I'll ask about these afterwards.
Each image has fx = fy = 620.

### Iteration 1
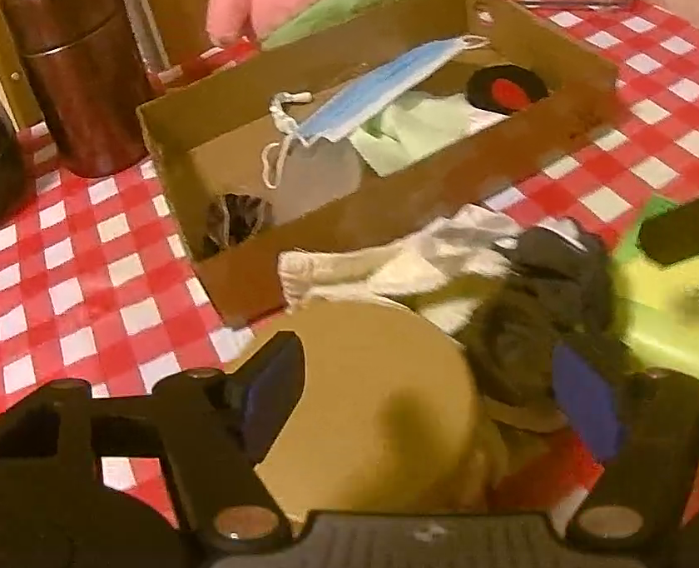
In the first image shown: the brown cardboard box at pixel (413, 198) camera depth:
40.5 cm.
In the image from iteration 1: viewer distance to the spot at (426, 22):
55.8 cm.

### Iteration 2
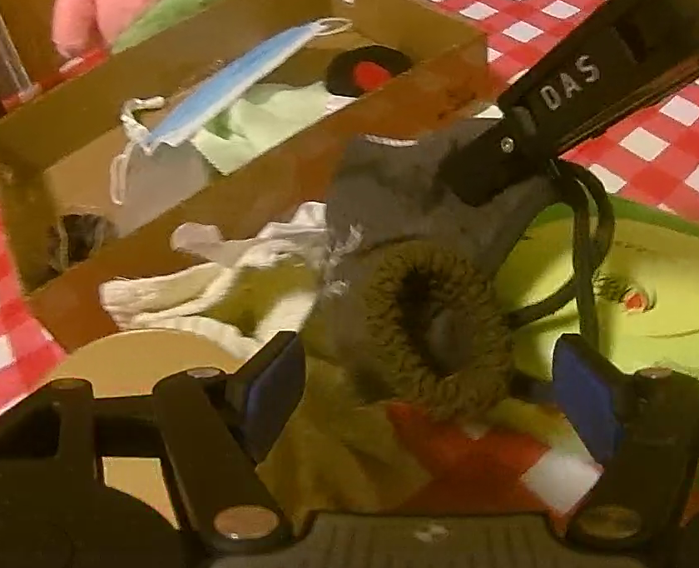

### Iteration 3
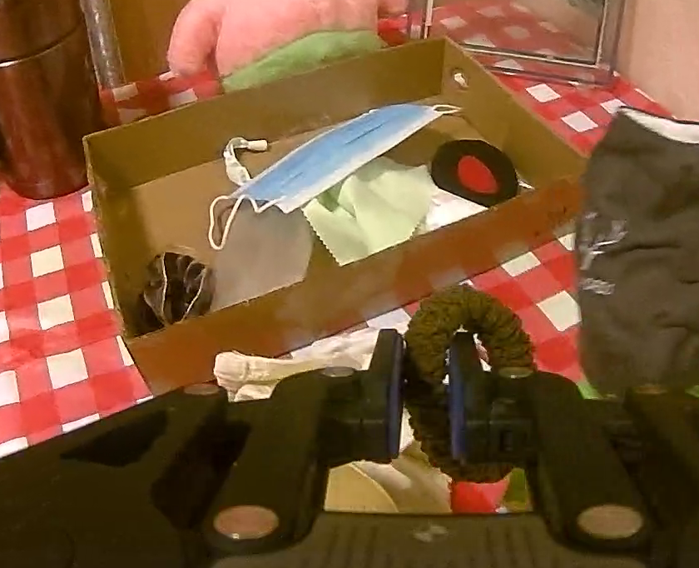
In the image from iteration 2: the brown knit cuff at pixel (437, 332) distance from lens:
20.0 cm.
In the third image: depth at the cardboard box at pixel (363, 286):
38.6 cm.
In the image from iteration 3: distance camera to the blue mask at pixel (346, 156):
45.7 cm.
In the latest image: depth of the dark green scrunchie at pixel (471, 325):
13.1 cm.
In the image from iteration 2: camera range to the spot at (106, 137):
48.4 cm.
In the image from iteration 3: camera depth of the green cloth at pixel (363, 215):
42.2 cm.
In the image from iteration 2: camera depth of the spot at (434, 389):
19.5 cm.
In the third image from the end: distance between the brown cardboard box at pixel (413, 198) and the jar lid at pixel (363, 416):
22.4 cm.
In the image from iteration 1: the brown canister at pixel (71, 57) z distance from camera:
46.5 cm.
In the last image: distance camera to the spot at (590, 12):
54.1 cm.
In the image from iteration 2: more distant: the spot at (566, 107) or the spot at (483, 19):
The spot at (483, 19).
